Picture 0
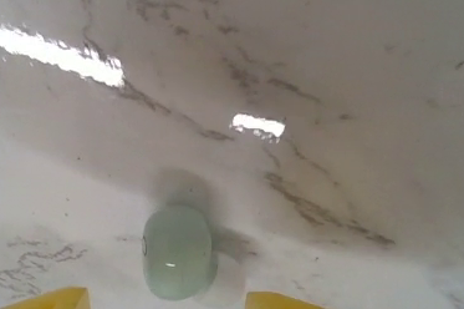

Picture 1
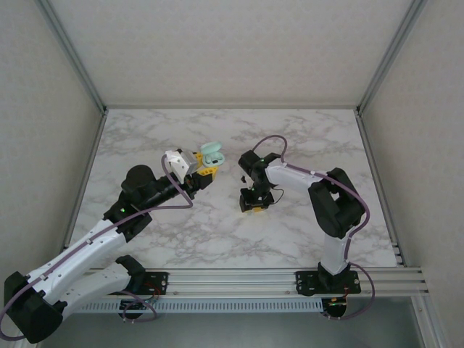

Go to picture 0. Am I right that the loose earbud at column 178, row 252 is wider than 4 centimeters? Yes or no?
No.
